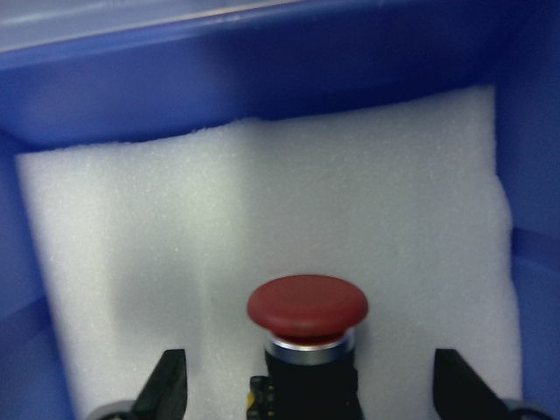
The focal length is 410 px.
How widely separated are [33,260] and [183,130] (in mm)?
72

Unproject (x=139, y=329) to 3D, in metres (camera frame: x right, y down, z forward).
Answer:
(-0.054, 0.044, 0.153)

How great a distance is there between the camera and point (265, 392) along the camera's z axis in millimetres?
139

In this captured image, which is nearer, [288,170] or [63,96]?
[63,96]

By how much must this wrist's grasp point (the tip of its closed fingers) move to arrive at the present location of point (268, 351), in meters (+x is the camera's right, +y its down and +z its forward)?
(-0.017, -0.013, -0.032)

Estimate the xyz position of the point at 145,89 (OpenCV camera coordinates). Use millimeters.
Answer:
(-42, -37, 124)

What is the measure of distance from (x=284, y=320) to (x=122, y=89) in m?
0.084

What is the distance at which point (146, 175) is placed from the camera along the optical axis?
146mm

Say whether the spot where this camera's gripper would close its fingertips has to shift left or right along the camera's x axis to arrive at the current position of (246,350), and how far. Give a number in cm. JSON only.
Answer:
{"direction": "left", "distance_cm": 2.6}

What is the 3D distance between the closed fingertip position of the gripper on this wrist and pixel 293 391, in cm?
3.6

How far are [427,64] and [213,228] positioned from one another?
0.091 m

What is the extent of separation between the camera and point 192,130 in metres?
0.147

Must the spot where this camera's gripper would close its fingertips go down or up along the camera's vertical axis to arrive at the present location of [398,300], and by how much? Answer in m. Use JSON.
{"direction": "up", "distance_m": 0.024}

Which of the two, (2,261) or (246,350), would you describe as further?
(246,350)

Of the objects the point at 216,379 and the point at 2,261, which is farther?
the point at 216,379

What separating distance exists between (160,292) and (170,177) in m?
0.043

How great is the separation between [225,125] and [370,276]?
0.251 ft

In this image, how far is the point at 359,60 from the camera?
12.3 centimetres

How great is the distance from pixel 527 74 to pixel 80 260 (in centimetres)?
16.2

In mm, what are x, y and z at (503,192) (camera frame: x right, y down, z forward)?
(79, -7, 146)

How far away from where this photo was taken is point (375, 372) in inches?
6.12

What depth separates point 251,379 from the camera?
147 mm

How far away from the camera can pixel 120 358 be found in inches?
6.06

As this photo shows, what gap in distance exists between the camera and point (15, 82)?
0.370 feet

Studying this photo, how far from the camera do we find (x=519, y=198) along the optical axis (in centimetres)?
13.9
